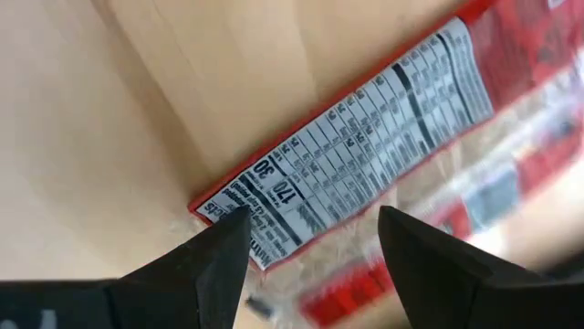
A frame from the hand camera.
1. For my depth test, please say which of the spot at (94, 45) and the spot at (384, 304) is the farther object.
spot at (384, 304)
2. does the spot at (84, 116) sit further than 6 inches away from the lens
No
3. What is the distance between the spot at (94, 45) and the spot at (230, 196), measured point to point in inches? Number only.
2.3
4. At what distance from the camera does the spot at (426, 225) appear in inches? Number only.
3.4
